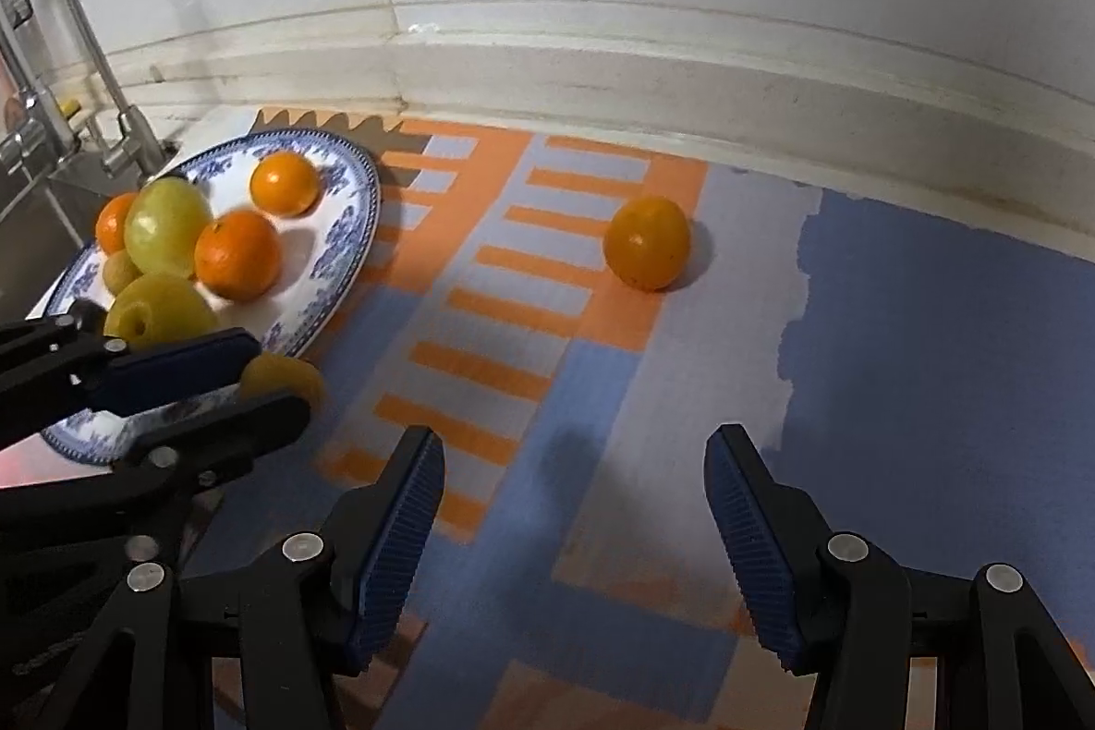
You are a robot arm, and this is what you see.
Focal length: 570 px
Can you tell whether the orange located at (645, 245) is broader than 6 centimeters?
No
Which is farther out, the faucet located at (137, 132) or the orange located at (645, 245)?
The faucet
